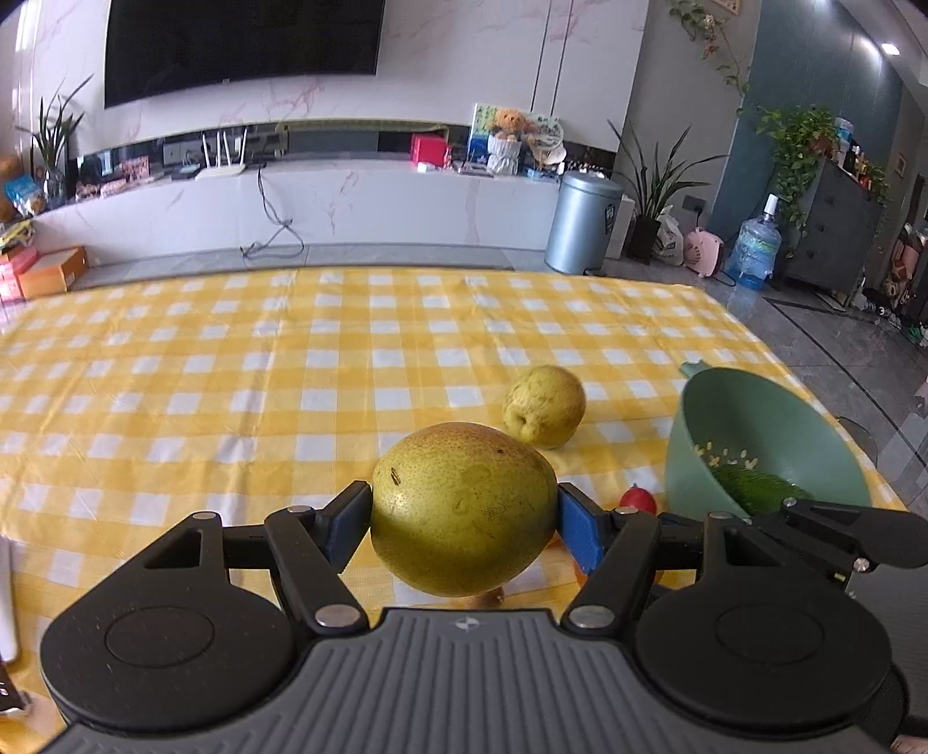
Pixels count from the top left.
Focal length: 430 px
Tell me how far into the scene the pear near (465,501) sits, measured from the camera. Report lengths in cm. It's about 11.7 cm away.
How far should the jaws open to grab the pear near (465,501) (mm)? 57 mm wide.
